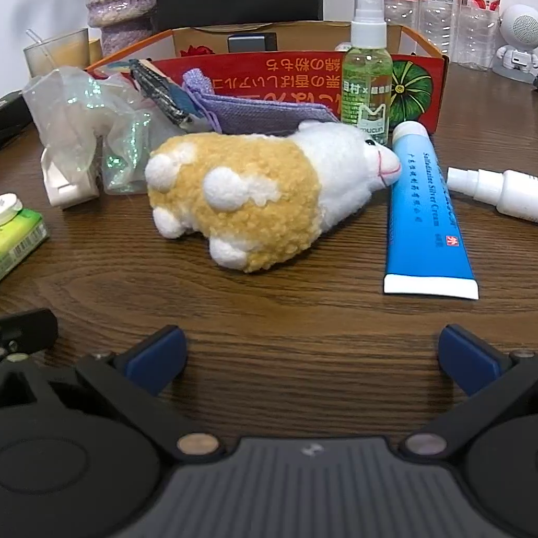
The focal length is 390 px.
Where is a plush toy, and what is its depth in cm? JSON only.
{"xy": [261, 198], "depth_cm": 15.4}
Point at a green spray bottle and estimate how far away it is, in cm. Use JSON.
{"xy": [366, 66], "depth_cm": 21.2}
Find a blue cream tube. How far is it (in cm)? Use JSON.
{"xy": [427, 254], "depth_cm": 18.1}
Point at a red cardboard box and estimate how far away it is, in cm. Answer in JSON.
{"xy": [305, 66], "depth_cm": 28.3}
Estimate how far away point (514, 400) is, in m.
0.066
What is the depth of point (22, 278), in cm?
17.8
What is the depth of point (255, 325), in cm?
16.2
